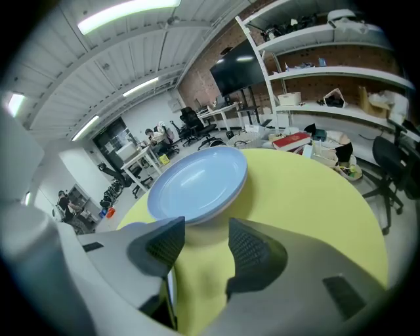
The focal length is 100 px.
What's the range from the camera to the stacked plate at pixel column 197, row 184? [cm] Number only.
25
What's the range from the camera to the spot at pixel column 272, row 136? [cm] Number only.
115
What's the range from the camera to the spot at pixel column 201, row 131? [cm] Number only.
231
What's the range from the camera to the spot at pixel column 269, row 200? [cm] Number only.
14
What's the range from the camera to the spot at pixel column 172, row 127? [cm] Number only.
464
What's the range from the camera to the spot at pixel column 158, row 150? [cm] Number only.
293
